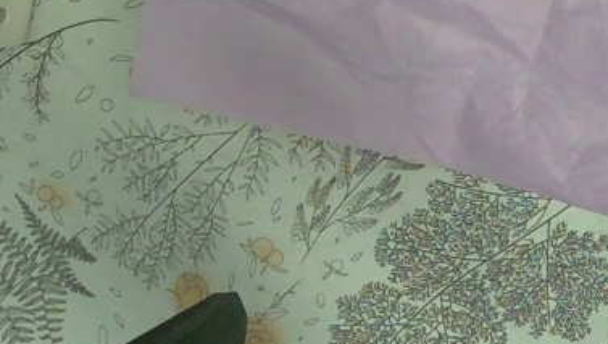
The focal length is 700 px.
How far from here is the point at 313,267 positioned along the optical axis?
337mm

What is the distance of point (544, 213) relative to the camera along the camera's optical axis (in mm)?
300

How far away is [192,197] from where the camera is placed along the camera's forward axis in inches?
13.71

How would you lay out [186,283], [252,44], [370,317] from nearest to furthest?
[252,44]
[370,317]
[186,283]

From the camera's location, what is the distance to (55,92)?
0.358m

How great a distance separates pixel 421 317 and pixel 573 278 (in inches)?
2.94

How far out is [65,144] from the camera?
36.2 centimetres

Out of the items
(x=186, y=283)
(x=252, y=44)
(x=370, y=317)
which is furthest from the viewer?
(x=186, y=283)

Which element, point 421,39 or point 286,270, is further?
point 286,270

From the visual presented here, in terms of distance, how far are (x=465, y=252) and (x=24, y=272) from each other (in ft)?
0.731

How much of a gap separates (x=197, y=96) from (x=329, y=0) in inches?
2.67

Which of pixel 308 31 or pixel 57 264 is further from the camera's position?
pixel 57 264

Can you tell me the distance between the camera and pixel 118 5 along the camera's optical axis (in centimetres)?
34.0

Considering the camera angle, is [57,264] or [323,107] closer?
[323,107]

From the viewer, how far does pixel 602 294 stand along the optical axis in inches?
11.76

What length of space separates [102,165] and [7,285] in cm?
8.6

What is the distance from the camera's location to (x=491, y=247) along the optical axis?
310mm

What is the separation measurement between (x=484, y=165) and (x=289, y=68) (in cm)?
9.4

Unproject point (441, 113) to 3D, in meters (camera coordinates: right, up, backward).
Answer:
(0.061, 0.026, -0.305)

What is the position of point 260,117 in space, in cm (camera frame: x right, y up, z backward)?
(-1.7, 2.3, -30.6)

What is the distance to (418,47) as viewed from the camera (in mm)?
302

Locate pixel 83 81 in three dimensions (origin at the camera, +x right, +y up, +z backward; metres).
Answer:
(-0.099, 0.041, -0.353)

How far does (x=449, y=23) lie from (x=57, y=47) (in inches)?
7.14
